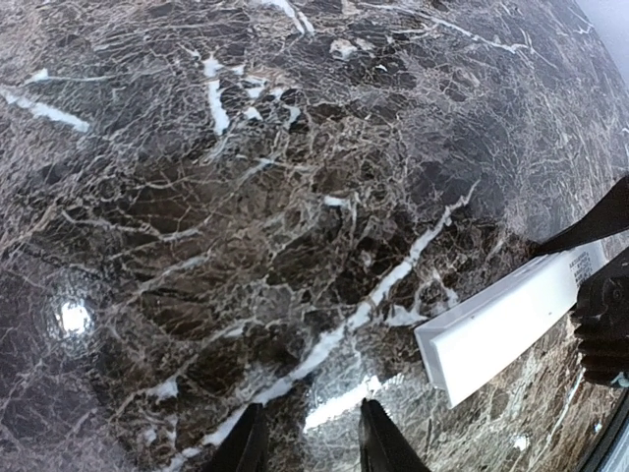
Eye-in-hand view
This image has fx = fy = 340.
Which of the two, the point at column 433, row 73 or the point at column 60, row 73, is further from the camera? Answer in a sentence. The point at column 433, row 73 is further away.
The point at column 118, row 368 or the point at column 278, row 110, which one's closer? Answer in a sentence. The point at column 118, row 368 is closer to the camera.
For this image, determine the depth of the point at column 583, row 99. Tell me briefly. 24.8 cm.
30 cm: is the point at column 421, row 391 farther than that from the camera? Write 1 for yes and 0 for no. 0
